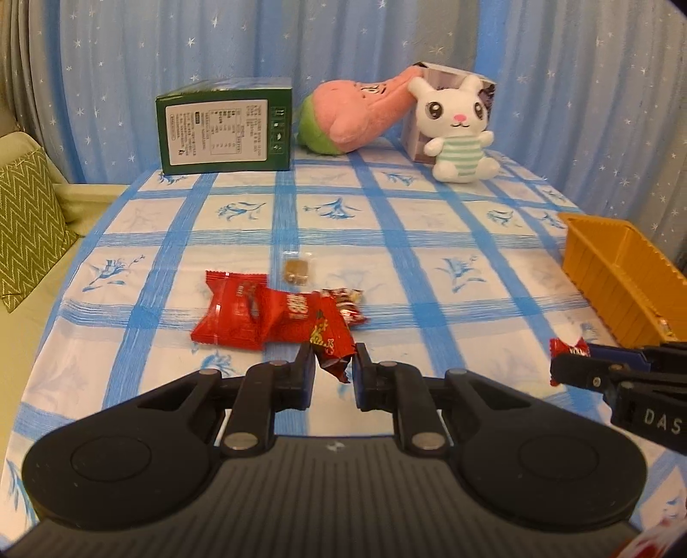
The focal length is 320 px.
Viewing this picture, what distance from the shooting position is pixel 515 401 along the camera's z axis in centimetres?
7.2

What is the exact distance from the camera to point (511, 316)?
0.887ft

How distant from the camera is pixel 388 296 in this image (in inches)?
10.96

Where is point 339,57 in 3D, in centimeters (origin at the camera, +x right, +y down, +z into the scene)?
(1.1, -52.5, 66.4)

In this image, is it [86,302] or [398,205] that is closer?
[86,302]

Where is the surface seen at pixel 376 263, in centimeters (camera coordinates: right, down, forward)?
(4.1, -0.8, 31.1)

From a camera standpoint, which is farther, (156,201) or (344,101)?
(344,101)

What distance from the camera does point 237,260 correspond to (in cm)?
29.7

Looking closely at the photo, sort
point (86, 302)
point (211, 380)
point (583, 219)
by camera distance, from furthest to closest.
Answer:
1. point (583, 219)
2. point (86, 302)
3. point (211, 380)

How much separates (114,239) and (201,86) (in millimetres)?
318

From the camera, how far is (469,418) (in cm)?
7.0

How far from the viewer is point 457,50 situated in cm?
56.7

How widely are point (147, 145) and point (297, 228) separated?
83.7cm

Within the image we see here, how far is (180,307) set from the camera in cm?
24.4

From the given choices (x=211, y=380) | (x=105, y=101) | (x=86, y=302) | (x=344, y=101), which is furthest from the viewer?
(x=105, y=101)

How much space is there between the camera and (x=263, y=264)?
0.296 metres

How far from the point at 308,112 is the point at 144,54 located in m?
0.639

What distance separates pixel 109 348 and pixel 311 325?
16.3 cm

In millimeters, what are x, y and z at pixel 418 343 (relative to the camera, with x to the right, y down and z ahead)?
(65, 56, 241)

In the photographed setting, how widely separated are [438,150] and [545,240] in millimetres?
216

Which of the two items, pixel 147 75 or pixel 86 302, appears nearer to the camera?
pixel 86 302

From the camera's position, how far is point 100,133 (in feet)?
2.667

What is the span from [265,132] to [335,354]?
0.388m
